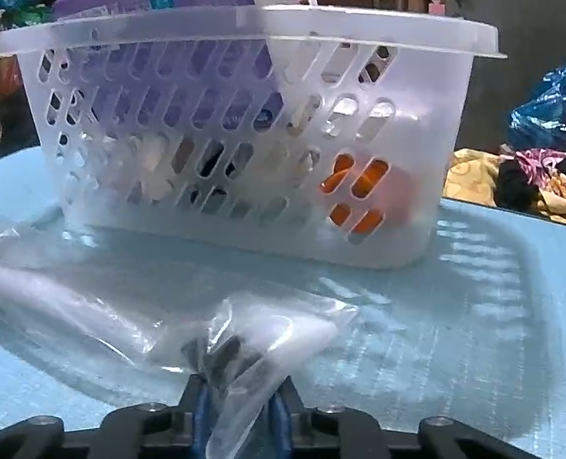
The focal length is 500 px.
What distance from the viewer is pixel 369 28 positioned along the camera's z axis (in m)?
0.20

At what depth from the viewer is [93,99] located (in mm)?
259

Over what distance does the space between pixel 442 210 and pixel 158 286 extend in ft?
0.67

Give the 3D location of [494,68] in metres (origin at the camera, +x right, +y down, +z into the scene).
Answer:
(1.123, -0.861, 2.383)

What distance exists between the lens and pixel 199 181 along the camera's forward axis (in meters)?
0.27

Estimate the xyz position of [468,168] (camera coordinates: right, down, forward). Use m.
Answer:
(0.436, -0.147, 1.116)

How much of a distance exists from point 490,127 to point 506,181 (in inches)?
63.78

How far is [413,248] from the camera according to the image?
262mm

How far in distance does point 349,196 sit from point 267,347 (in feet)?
0.38

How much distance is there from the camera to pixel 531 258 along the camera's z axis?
0.28 meters

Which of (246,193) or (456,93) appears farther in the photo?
(246,193)

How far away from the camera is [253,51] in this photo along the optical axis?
0.717ft

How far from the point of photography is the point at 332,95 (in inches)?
8.78

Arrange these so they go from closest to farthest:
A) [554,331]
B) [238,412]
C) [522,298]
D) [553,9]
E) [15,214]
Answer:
[238,412], [554,331], [522,298], [15,214], [553,9]

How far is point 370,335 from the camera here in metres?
0.21

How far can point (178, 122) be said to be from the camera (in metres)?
0.25

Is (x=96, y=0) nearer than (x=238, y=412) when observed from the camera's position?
No

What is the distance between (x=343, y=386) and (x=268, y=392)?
0.175ft

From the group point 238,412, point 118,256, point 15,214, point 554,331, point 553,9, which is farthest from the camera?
point 553,9

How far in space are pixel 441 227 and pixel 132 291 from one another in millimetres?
199

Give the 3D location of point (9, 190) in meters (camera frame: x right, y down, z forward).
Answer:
(-0.228, -0.037, 0.376)

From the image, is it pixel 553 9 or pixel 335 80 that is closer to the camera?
pixel 335 80

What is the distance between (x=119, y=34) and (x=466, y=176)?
3.270 ft
